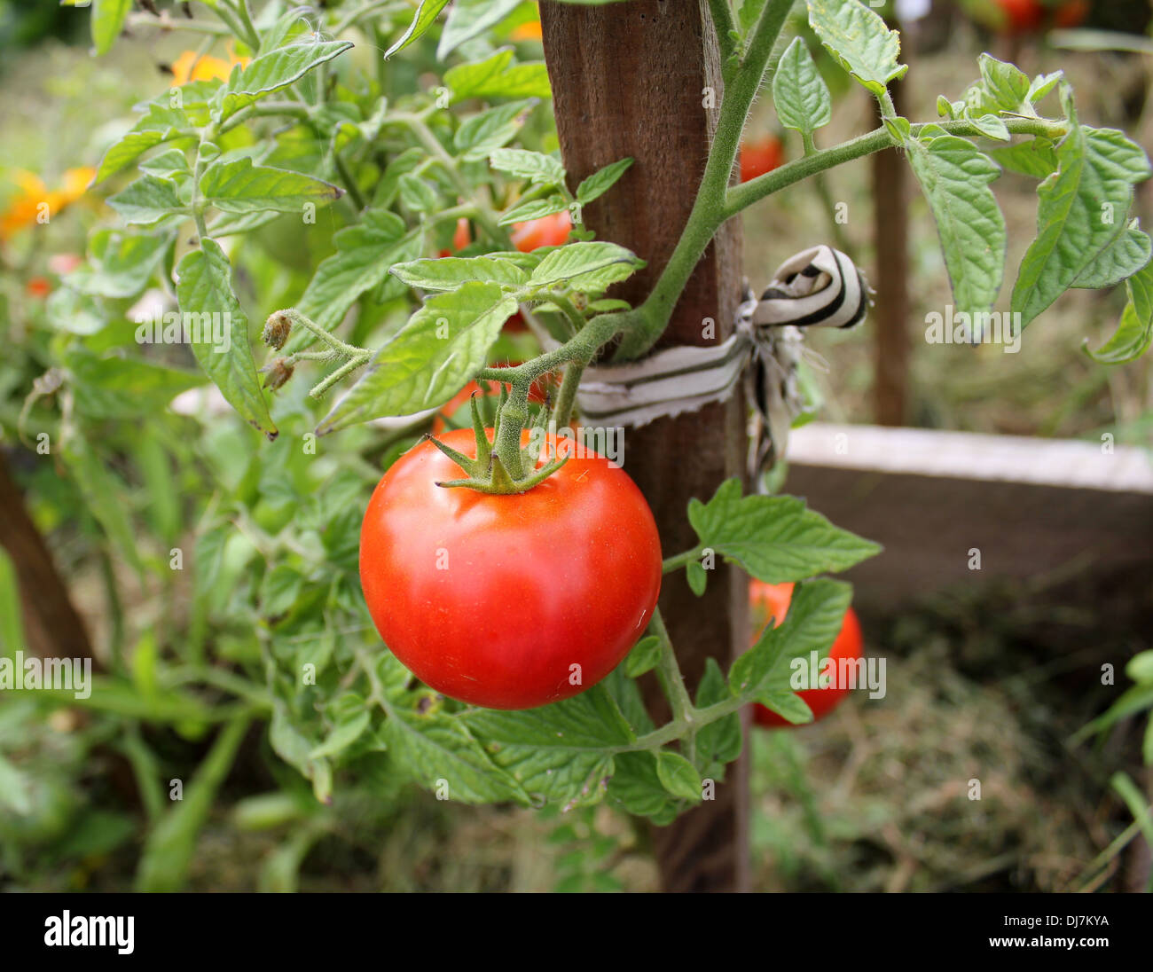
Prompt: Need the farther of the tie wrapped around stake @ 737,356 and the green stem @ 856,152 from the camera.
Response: tie wrapped around stake

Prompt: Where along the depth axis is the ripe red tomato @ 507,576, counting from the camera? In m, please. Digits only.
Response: 0.271

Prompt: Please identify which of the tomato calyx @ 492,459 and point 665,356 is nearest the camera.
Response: tomato calyx @ 492,459

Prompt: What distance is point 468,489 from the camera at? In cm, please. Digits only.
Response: 28.0

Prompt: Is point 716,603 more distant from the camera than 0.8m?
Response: Nope.

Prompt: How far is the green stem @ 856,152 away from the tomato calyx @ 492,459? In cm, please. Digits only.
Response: 10.6

